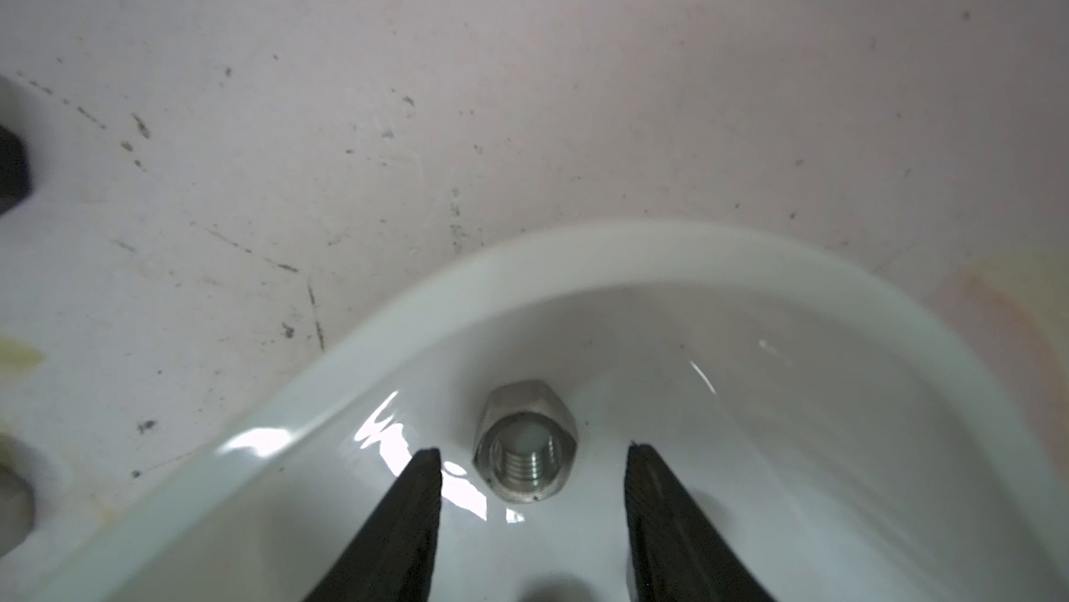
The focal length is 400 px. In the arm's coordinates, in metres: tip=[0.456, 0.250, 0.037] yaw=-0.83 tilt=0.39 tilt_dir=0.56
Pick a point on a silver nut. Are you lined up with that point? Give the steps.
Silver nut: pixel (525, 431)
Where the gripper would land: (532, 470)
Offset right in the picture ≈ -0.002 m
Offset up in the picture ≈ 0.008 m
Picture right, in the arm's axes = (cos(yaw), sin(yaw)) = (cos(-0.83), sin(-0.83)) = (0.675, -0.738)
Picture up, in the arm's axes = (-sin(yaw), cos(yaw)) = (0.738, 0.675)
Move = offset right * picture right + offset up * picture up = -0.002 * (0.675, -0.738) + 0.008 * (0.738, 0.675) = (0.005, 0.007) m
Target = tip + move = (0.456, 0.250) + (0.005, 0.007) = (0.461, 0.257) m
Distance to move = sqrt(0.005^2 + 0.007^2) = 0.009 m
Lined up (within 0.02 m)? 0.009 < 0.02, so yes
